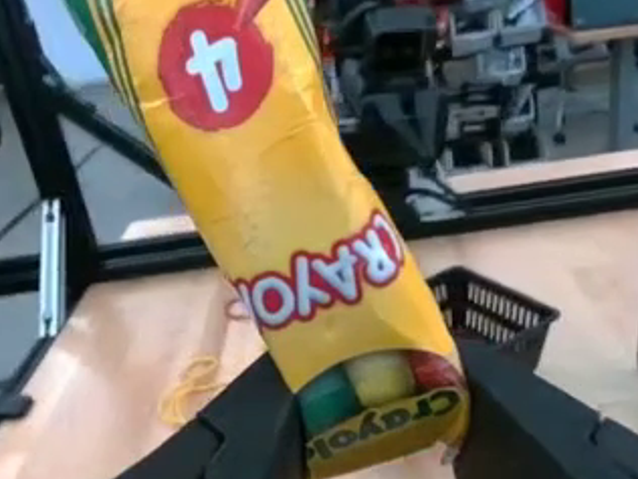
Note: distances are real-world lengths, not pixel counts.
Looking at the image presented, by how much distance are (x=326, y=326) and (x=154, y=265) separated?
71.9 cm

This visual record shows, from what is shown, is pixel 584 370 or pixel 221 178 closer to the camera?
pixel 221 178

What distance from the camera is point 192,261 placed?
773 mm

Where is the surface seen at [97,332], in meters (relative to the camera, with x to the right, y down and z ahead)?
(-0.230, 0.097, 0.673)

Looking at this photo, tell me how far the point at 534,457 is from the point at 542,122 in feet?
8.373

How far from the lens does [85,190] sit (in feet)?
2.474

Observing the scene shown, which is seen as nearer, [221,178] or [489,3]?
[221,178]

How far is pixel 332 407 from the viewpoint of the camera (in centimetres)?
8.3

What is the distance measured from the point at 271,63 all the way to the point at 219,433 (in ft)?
0.147

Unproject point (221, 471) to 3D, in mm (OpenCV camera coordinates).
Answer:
(-9, 22, 62)

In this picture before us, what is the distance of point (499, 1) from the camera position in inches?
85.92

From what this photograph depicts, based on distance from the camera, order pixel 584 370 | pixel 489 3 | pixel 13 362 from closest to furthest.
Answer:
pixel 584 370 → pixel 13 362 → pixel 489 3

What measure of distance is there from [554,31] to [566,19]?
0.175 feet

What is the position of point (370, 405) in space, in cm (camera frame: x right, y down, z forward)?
(0.7, 2.1, 8.4)

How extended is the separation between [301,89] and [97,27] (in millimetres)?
27

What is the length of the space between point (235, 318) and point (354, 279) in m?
0.584

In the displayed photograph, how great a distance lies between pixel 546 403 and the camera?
2.99 inches

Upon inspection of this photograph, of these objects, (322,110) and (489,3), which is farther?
(489,3)

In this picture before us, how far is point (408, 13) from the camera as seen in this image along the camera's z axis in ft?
1.755

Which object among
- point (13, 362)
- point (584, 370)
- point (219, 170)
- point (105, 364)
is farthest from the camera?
point (13, 362)

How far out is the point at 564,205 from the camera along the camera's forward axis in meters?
0.744

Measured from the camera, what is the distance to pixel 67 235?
2.467 feet

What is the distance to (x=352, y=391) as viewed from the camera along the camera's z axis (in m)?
0.083
